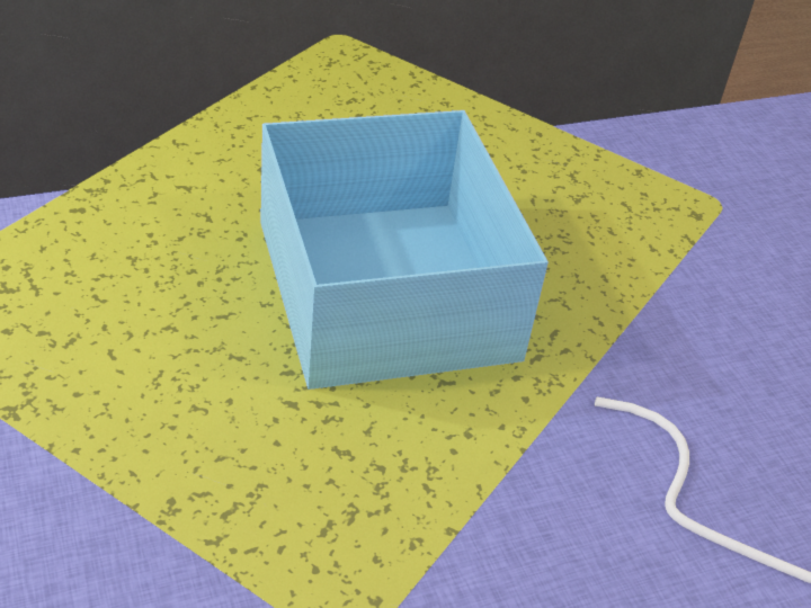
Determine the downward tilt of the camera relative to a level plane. 42°.
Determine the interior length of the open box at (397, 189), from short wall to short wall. 0.18 m.
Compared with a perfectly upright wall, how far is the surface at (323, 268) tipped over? 90°.
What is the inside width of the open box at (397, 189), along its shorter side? 0.16 m.
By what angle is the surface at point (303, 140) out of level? 90°.
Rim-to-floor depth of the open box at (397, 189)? 0.09 m.
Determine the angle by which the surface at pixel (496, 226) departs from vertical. 0°.
